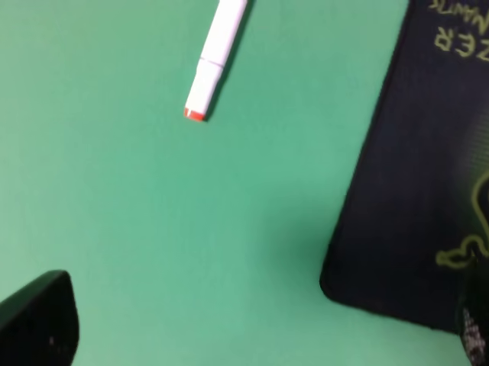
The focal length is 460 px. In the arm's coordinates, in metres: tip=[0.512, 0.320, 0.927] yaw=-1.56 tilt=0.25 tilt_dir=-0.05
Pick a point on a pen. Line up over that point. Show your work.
Pen: at (216, 57)
Spot straight below the gripper: (247, 187)
Error right in the picture ~ -0.018 m
Error up in the picture ~ 0.083 m
Picture right, in the arm's axes = (cos(yaw), sin(yaw)) = (cos(-1.56), sin(-1.56)) = (0.011, -1.000)
Picture up, in the arm's axes = (-sin(yaw), cos(yaw)) = (1.000, 0.011)
Move = error right * picture right + error up * picture up = -0.018 * (0.011, -1.000) + 0.083 * (1.000, 0.011) = (0.083, 0.019) m
Target = tip + move = (0.512, 0.320) + (0.083, 0.019) = (0.595, 0.339) m
Distance to move = sqrt(0.083**2 + 0.019**2) = 0.085 m
Lined up before the move (within 0.02 m)? 0.085 >= 0.02, so no
